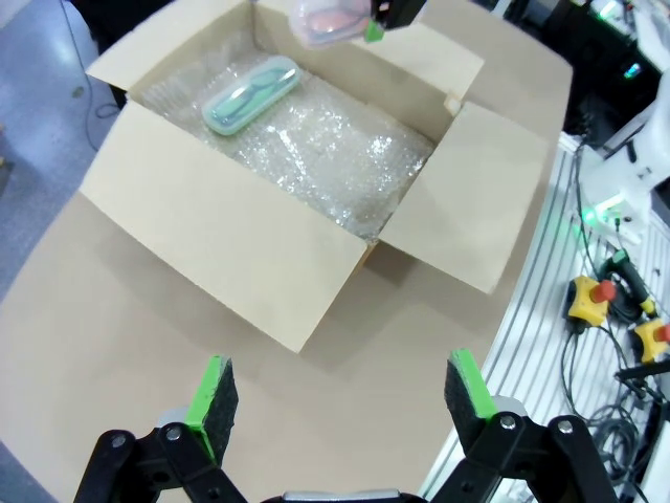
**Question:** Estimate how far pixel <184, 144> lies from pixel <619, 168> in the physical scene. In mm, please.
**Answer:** 825 millimetres

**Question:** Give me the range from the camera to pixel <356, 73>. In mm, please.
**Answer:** 517 millimetres

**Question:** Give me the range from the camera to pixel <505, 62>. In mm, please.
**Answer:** 658 millimetres

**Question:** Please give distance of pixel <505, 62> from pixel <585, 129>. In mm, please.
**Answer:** 1449 millimetres

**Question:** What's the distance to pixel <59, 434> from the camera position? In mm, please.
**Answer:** 347 millimetres

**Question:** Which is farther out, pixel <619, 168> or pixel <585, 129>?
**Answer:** pixel <585, 129>

